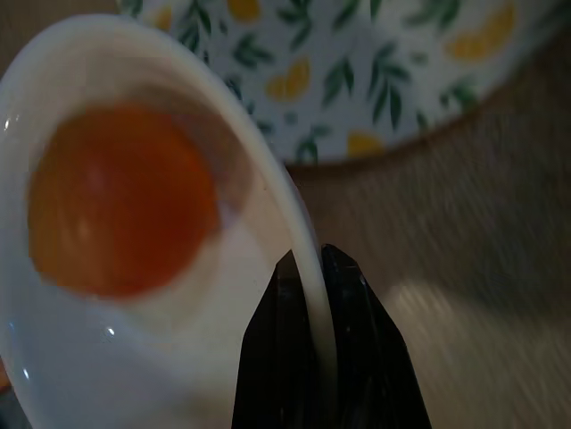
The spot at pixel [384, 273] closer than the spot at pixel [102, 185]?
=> No
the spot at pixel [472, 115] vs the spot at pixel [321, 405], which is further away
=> The spot at pixel [472, 115]
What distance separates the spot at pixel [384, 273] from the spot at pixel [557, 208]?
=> 6.8 cm
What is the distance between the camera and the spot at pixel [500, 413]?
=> 14.1 cm
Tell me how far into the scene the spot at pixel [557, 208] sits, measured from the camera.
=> 12.9 cm
